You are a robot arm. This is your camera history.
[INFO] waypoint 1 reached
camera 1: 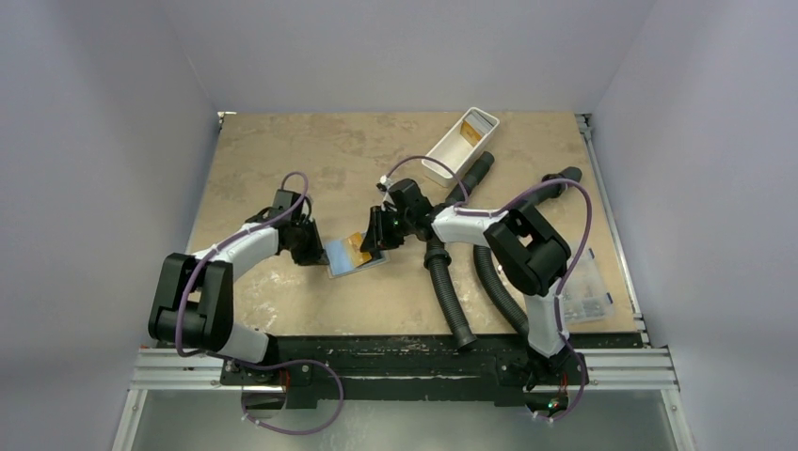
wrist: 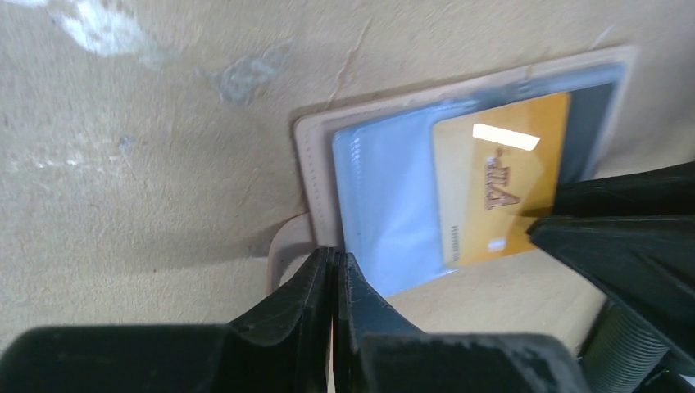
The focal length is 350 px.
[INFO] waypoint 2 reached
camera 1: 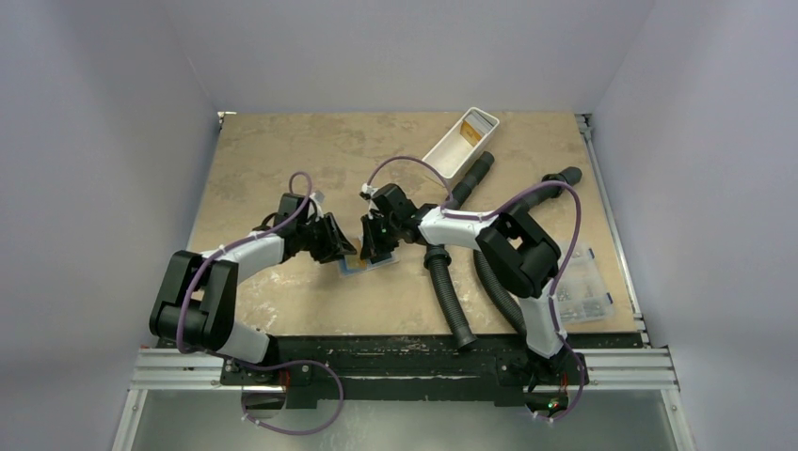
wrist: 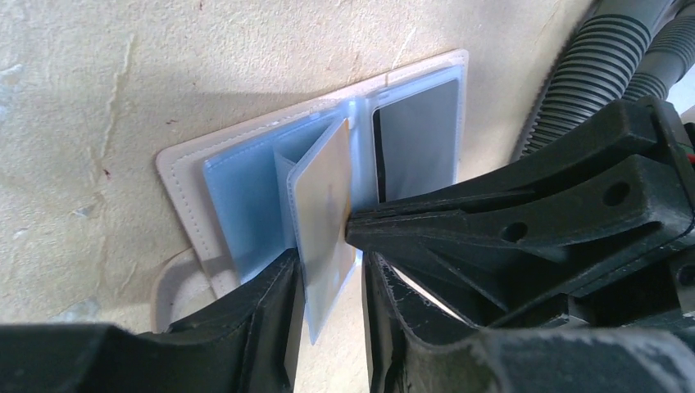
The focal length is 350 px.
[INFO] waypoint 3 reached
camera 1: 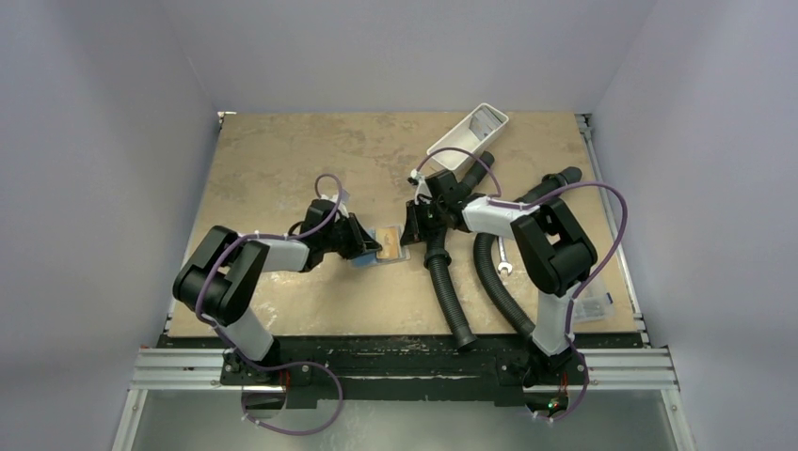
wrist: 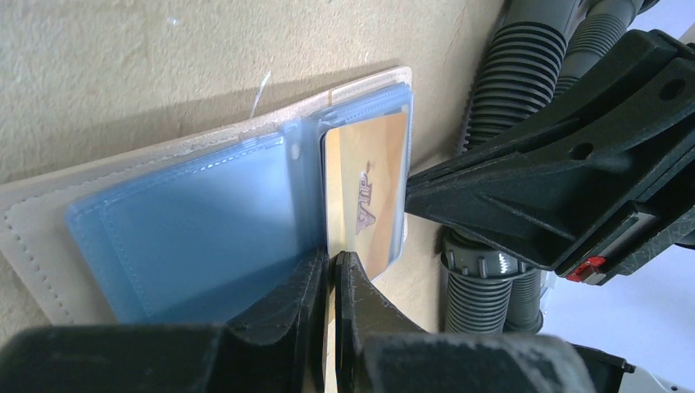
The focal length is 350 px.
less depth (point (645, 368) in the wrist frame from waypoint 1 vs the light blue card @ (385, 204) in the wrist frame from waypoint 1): The light blue card @ (385, 204) in the wrist frame from waypoint 1.
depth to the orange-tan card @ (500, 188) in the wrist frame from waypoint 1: 0.16 meters.
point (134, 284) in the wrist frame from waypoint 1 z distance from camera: 0.14 meters.
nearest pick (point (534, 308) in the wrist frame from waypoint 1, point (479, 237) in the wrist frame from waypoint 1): Point (479, 237) in the wrist frame from waypoint 1.
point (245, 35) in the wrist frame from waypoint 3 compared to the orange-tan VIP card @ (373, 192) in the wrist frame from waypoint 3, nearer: Point (245, 35) in the wrist frame from waypoint 3.
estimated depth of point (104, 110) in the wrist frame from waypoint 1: 0.10 meters.
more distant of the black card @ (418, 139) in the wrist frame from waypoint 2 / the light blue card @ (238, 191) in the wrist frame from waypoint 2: The black card.
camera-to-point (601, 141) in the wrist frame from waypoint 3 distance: 0.14 meters.
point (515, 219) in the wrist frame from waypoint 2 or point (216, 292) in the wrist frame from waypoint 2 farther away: Point (216, 292) in the wrist frame from waypoint 2.
